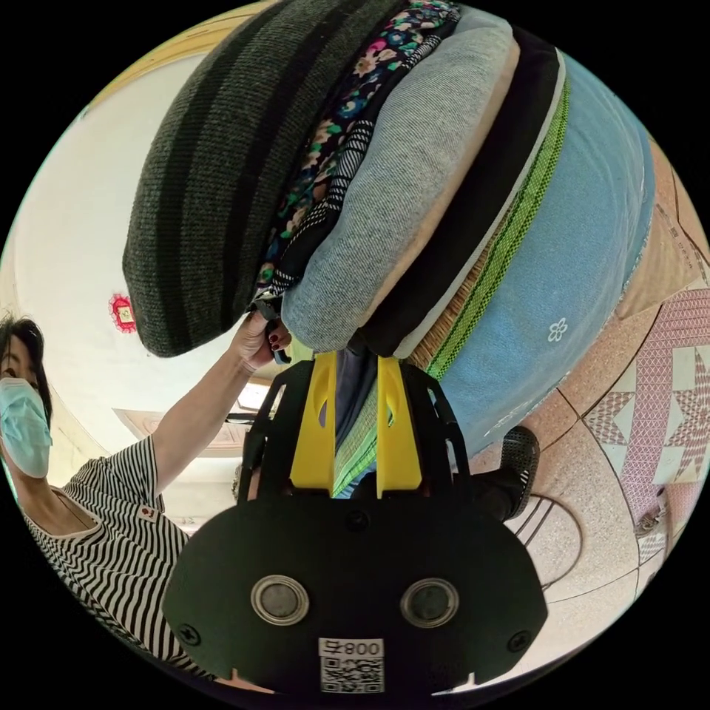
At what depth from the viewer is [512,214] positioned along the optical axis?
0.106 meters

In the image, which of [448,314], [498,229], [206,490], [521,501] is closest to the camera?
[498,229]

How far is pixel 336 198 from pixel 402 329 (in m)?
0.110

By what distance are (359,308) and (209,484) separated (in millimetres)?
4127

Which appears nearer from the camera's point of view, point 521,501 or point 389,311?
point 389,311

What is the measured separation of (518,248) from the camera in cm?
11.3

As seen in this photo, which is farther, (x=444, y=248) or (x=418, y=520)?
(x=444, y=248)

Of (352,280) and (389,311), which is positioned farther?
(389,311)

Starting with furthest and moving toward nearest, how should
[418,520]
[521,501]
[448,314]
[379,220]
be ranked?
1. [521,501]
2. [448,314]
3. [379,220]
4. [418,520]

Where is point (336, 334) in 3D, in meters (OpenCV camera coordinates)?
(-0.013, -0.017, 0.129)

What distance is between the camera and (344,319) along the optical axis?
0.124 metres

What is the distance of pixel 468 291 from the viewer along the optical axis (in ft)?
0.509

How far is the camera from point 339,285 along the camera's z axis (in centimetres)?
10.6

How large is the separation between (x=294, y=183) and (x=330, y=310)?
0.095 meters

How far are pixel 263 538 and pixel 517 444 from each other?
35.16 inches

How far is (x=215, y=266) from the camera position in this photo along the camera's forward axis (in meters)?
0.087

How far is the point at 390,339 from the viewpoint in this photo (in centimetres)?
17.4

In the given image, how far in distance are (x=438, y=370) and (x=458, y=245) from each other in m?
0.112

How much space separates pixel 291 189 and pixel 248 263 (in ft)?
0.199

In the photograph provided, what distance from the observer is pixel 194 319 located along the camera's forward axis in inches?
3.64

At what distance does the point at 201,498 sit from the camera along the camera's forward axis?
237.7 cm

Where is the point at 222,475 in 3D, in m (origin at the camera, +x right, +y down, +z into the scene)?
(-2.342, 1.969, 2.848)

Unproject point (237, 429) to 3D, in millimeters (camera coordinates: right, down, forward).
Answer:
(-1488, 830, 2237)
